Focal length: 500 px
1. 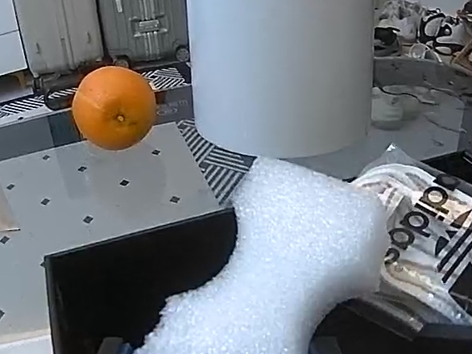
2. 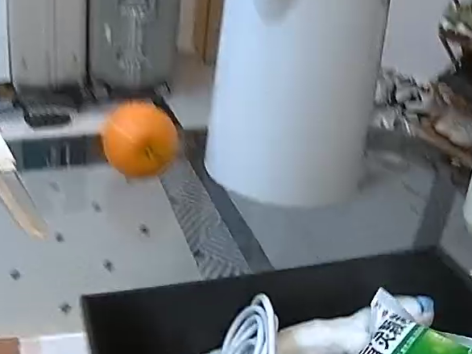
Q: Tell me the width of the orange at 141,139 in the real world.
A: Probably around 2.6 inches.
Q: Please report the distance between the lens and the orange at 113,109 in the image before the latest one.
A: It's 13.3 inches away.
